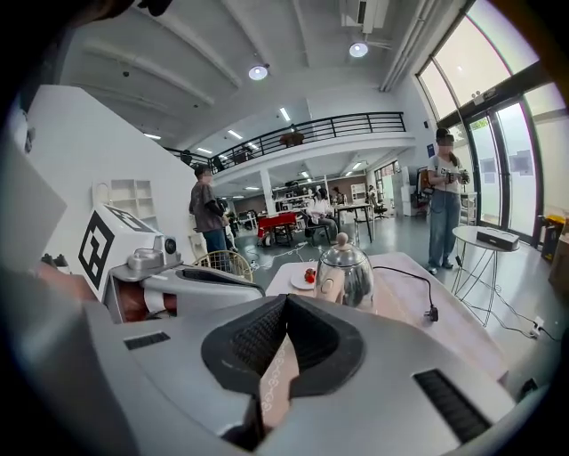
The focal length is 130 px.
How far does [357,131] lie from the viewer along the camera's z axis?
349.4cm

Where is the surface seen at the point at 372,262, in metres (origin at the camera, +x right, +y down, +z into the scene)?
(0.386, 0.153, 0.535)

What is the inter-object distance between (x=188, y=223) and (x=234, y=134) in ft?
12.794

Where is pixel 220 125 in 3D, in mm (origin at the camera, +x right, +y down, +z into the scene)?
(-2431, -3754, 3895)

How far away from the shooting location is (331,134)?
3.714 meters

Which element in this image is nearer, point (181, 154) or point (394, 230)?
point (394, 230)

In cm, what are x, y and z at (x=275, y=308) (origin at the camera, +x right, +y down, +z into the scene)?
(-0.8, 5.4, 8.2)

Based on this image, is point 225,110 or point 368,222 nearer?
point 368,222

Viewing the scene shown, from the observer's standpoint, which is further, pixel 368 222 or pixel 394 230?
pixel 394 230

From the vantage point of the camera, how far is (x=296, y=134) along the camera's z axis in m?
3.923

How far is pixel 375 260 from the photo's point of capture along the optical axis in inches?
21.54

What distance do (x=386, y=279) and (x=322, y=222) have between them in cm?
229.7

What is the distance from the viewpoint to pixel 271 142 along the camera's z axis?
4243mm

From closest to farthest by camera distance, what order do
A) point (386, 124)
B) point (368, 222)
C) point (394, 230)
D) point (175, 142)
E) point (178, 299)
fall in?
1. point (178, 299)
2. point (368, 222)
3. point (394, 230)
4. point (386, 124)
5. point (175, 142)

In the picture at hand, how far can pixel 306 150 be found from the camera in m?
3.802

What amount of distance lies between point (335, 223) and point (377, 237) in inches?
41.51

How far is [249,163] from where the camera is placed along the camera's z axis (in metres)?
4.303

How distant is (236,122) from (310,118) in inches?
103.81

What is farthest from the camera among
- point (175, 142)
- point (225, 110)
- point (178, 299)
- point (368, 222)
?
point (175, 142)

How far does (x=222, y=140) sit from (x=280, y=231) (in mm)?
4301

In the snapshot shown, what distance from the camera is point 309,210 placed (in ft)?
8.903

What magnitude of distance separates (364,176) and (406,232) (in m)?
3.858

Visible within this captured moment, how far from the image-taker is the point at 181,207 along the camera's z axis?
7.767ft
